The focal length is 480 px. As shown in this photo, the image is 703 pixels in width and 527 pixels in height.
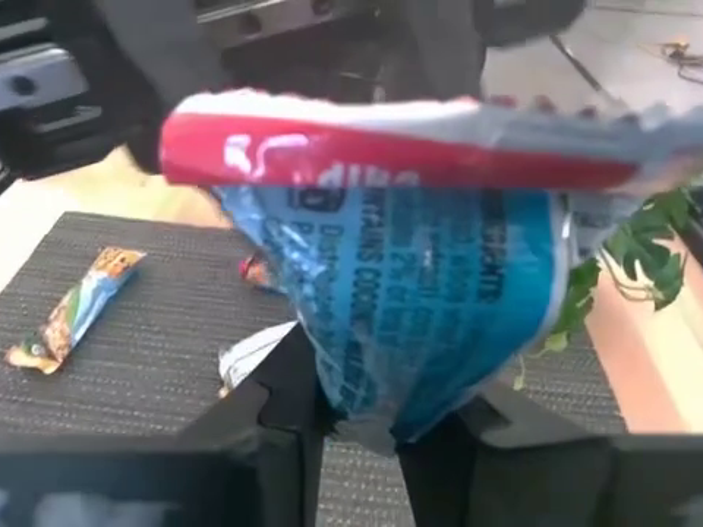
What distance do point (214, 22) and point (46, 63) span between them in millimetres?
47

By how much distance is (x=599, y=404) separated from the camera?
0.36m

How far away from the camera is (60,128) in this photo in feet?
0.42

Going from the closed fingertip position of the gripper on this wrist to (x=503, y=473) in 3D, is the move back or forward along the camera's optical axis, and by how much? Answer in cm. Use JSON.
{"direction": "back", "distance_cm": 5.2}

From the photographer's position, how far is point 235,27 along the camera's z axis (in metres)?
0.11

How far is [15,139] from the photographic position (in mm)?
121

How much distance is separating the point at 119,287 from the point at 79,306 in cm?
3.9

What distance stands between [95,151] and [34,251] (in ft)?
1.10

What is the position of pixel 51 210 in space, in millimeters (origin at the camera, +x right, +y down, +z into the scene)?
(-298, -53, 450)

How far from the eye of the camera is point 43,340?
32.7 centimetres

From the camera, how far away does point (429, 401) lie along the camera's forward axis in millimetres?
69

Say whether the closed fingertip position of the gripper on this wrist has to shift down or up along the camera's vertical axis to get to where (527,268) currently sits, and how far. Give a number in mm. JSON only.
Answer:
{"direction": "up", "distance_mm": 18}

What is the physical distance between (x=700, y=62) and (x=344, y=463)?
404.6cm

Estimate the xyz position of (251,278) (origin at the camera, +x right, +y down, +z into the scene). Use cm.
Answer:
(-8.4, 1.3, 39.3)

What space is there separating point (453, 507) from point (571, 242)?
0.04 meters

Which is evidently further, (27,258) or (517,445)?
(27,258)

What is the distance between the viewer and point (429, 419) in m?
0.07

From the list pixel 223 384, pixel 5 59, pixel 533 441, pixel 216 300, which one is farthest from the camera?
pixel 216 300

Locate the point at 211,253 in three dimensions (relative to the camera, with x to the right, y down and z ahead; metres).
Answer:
(-0.128, -0.009, 0.428)

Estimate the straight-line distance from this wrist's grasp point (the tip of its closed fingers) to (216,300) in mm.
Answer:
301

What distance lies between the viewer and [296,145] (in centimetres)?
5.1

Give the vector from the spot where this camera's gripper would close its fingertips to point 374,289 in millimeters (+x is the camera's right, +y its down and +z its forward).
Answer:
(1, -15, -51)

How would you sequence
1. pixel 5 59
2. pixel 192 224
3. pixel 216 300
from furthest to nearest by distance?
pixel 192 224
pixel 216 300
pixel 5 59

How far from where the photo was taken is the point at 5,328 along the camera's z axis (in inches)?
13.40

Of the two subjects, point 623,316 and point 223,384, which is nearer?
point 223,384

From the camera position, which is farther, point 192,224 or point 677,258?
point 192,224

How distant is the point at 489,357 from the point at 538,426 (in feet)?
0.04
